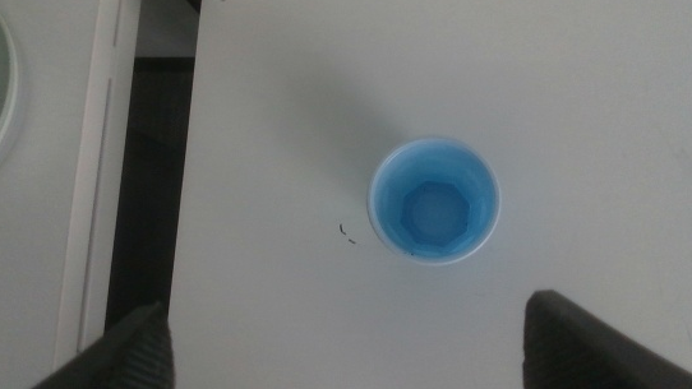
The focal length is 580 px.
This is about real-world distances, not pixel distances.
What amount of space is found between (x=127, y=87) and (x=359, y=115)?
205 mm

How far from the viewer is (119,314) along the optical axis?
43.7 cm

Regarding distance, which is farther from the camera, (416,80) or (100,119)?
(100,119)

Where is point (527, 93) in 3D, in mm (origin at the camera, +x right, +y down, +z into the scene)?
(123, -68, 394)

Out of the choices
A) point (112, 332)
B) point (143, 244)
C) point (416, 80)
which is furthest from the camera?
point (143, 244)

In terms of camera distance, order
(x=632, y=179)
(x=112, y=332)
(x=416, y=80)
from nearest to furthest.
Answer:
(x=112, y=332)
(x=632, y=179)
(x=416, y=80)

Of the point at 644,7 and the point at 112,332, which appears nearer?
the point at 112,332

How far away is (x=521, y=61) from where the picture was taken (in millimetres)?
399

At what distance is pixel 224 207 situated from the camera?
0.424 meters

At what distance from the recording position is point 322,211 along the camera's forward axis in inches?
16.08

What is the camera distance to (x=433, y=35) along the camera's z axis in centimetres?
41.4

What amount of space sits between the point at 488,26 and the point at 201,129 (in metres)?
0.223

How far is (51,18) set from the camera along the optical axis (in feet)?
1.538

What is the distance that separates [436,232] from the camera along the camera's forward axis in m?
0.387

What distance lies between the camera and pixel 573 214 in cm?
37.6

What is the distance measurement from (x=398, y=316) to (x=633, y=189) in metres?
0.171

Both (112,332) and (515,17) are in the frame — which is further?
(515,17)

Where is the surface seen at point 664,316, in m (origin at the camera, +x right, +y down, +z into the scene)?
(0.194, 0.075, 0.356)

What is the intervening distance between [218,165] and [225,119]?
36 millimetres

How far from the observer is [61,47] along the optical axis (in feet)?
1.512

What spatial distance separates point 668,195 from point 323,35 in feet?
0.846

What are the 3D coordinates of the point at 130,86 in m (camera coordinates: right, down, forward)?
(-0.180, -0.091, 0.484)

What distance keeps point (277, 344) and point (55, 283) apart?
0.549 feet
